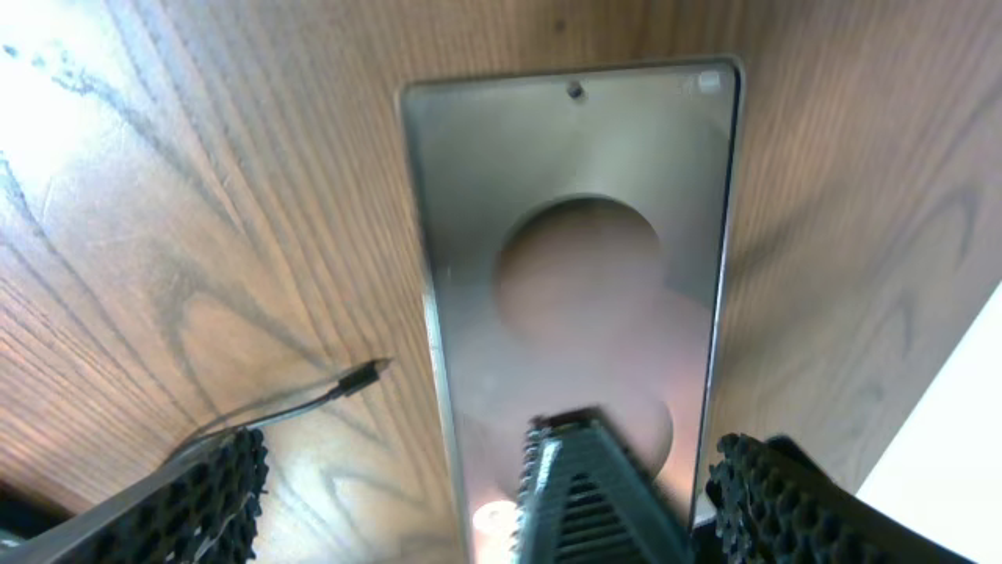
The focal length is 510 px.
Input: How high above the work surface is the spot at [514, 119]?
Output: Its height is 112 mm.
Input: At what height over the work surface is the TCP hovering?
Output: The tips are 165 mm up.
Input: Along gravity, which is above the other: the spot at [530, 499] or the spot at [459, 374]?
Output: The spot at [530, 499] is higher.
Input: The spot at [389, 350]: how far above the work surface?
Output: Its height is 0 mm.
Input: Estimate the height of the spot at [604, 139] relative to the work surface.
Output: Its height is 117 mm.
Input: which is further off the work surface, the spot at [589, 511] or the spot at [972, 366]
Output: The spot at [589, 511] is higher.
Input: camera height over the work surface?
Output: It's 213 mm up.
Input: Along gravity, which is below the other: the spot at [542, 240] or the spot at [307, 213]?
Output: The spot at [307, 213] is lower.
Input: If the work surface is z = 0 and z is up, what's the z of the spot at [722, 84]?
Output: It's 115 mm up.
